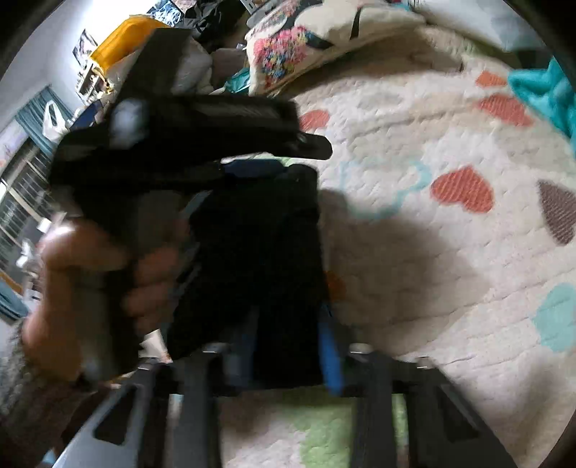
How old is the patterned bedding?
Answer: Can't tell from the photo
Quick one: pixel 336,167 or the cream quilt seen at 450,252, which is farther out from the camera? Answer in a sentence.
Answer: In terms of distance to the camera, between the cream quilt seen at 450,252 and pixel 336,167 the larger belongs to pixel 336,167.
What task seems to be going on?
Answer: Handling dark fabric on a bed
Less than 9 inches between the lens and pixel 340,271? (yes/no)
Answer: yes
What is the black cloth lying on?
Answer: A cream bedspread with hearts
